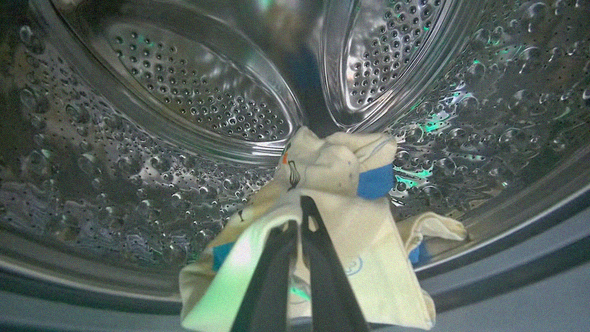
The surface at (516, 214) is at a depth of 11.8 centimeters.
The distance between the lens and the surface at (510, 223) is 11.7 centimeters.
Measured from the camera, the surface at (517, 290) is 10.9 centimeters away.
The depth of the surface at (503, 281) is 11.3 centimeters.
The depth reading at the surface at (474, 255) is 12.6 centimeters.
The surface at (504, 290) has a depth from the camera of 11.2 centimeters.
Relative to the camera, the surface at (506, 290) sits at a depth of 11.2 centimeters.
